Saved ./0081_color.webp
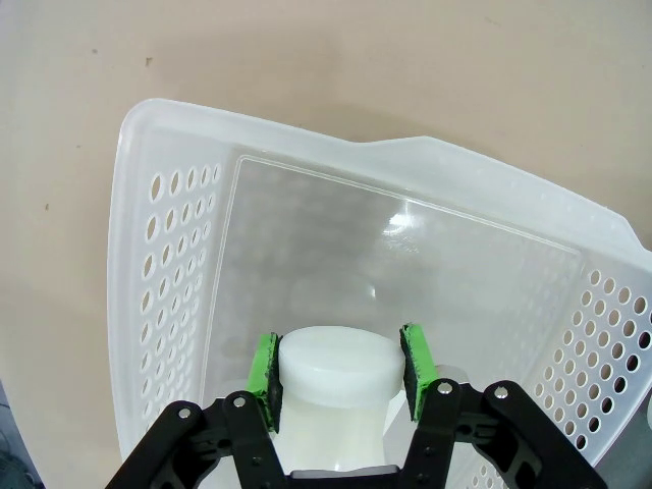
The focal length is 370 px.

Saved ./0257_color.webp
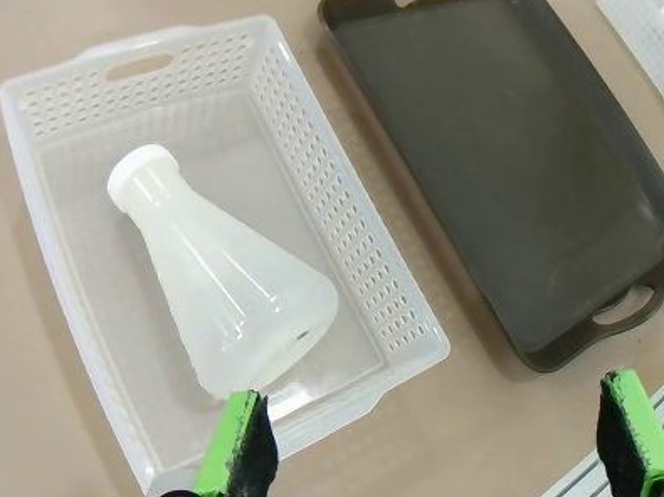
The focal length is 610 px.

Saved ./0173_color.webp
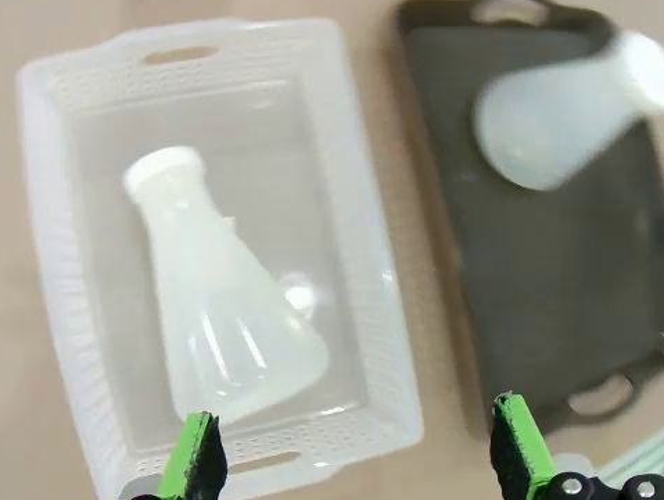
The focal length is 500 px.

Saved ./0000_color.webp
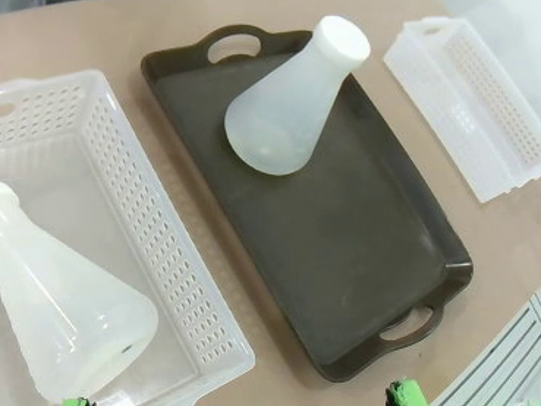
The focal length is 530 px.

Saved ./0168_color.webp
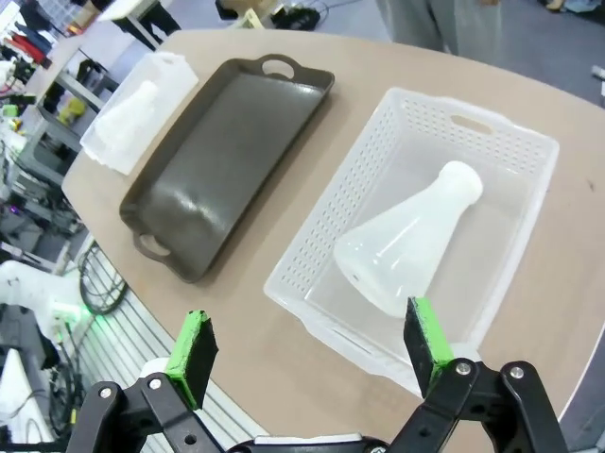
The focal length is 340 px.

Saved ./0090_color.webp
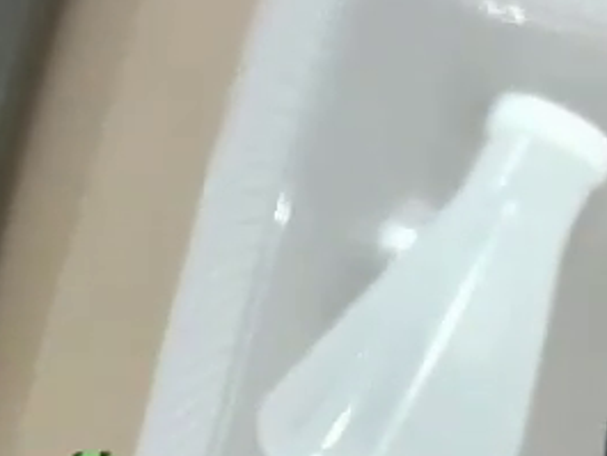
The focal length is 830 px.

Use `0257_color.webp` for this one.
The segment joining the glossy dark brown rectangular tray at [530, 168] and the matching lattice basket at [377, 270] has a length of 0.23 m.
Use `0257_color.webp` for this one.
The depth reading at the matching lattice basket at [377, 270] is 0.42 m.
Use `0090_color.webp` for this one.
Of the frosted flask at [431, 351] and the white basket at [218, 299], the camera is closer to the frosted flask.
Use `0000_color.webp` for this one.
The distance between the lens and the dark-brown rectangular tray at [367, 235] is 0.60 m.
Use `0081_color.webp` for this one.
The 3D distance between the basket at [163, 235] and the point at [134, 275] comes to 0.02 m.
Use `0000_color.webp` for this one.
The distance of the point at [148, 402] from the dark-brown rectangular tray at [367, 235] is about 0.31 m.
